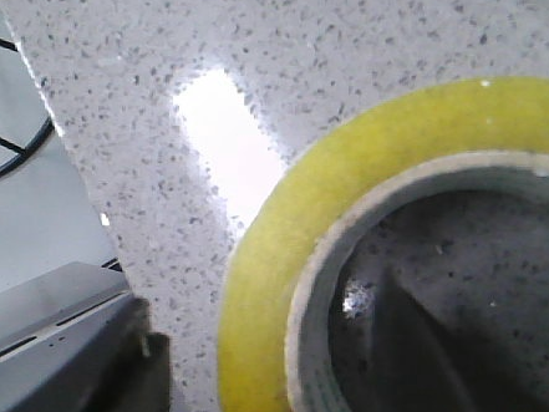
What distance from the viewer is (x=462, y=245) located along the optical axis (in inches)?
6.53

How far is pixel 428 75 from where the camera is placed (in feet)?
0.558

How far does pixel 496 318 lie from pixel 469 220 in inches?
1.01

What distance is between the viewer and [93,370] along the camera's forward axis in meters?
0.087

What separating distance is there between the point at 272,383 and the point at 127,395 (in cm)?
3.5

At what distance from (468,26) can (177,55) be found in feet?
0.277

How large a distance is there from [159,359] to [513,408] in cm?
6.6

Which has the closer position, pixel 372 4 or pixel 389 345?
pixel 389 345

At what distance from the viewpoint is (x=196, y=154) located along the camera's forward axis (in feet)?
0.594

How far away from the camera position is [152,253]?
18.2cm

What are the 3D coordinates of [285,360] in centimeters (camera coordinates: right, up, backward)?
(0.2, -3.0, -12.1)

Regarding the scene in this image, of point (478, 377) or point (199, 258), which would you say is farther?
point (199, 258)

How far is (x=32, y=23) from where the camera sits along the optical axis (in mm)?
195

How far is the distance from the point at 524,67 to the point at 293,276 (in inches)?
3.62

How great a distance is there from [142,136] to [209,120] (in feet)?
0.071

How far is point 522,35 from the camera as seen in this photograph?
6.54 inches

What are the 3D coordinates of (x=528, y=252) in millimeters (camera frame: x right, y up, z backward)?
(66, -12, -163)

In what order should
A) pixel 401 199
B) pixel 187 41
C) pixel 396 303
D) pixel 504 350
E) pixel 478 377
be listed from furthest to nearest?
pixel 187 41
pixel 504 350
pixel 401 199
pixel 396 303
pixel 478 377

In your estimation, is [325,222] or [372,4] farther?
[372,4]

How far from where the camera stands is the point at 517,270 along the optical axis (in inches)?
6.43

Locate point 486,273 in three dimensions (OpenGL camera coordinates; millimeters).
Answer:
(55, -17, -165)

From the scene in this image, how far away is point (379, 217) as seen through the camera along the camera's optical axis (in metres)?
0.132

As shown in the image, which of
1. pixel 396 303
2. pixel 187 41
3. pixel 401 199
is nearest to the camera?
pixel 396 303
